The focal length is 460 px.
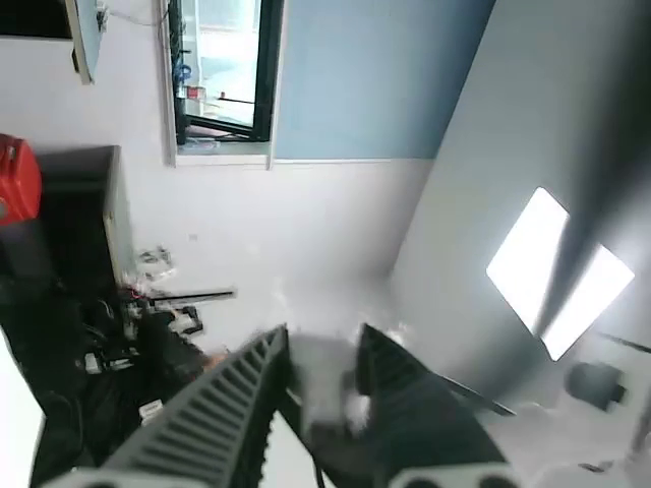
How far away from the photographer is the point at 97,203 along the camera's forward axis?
1.01m

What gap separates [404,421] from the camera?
89 millimetres

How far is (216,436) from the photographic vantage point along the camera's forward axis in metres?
0.09
